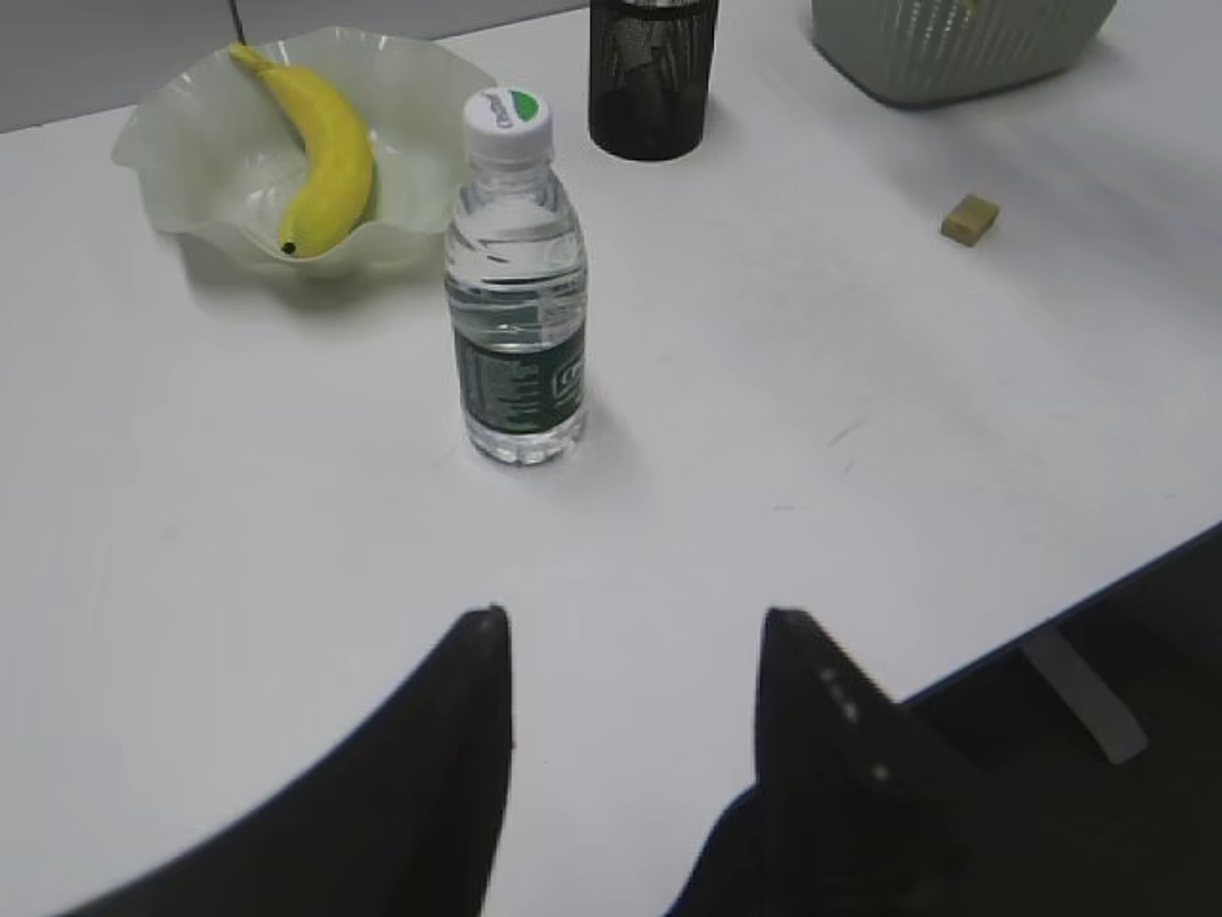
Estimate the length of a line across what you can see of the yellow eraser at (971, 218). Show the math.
Physical span: about 3.2 cm
Endpoints: (953, 239), (987, 201)
Apparent span = sqrt((987 - 953)^2 + (239 - 201)^2) = 51 px
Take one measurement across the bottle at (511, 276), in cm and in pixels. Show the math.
Physical span: about 5.4 cm
Endpoints: (447, 276), (585, 276)
Apparent span = 585 - 447 = 138 px
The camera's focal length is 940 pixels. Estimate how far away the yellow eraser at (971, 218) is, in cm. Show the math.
Depth = focal length * physical span / apparent span = 940 * 3.2 / 51 = 59.0 cm
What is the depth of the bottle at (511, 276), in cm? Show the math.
Depth = focal length * physical span / apparent span = 940 * 5.4 / 138 = 36.8 cm
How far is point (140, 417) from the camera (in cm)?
45.4
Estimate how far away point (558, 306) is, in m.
0.38
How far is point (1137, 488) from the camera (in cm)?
44.7
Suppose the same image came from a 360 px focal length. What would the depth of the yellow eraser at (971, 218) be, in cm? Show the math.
Depth = focal length * physical span / apparent span = 360 * 3.2 / 51 = 22.6 cm
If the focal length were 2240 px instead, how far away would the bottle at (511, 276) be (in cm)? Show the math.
Depth = focal length * physical span / apparent span = 2240 * 5.4 / 138 = 87.7 cm
